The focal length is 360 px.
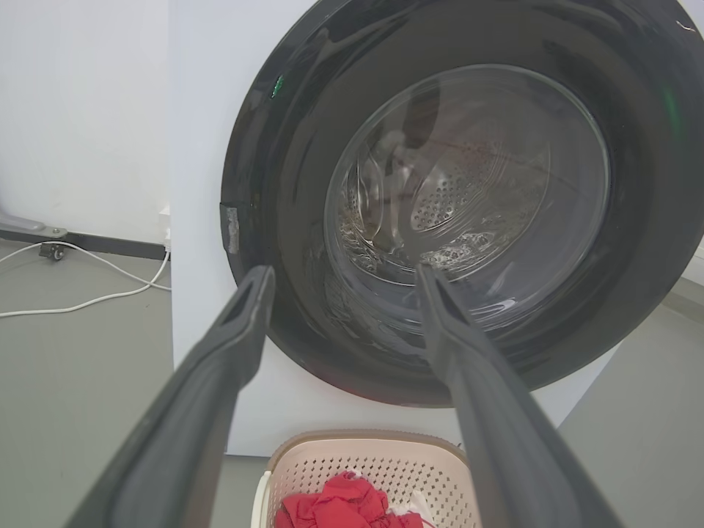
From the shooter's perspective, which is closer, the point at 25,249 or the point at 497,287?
the point at 497,287

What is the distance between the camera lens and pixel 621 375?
0.991 m

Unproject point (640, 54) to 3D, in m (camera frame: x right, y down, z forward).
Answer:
(0.244, -0.177, 0.286)

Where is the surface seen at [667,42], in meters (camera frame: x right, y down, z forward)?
(0.259, -0.181, 0.274)

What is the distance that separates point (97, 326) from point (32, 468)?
1.093ft

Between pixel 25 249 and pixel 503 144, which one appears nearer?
pixel 503 144

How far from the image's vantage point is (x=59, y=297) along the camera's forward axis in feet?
2.837

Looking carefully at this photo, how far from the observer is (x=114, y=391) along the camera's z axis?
67.8cm

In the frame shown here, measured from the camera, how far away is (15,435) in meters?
0.571

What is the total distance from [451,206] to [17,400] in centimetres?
80.9

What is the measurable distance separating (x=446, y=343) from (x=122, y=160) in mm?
1065

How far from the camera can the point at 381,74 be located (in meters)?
0.302

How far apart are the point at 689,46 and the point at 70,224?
1288 mm

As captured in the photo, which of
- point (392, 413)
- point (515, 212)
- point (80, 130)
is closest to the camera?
point (515, 212)

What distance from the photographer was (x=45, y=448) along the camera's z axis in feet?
1.857

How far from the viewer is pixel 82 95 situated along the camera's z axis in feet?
2.662

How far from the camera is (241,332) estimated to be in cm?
8.1

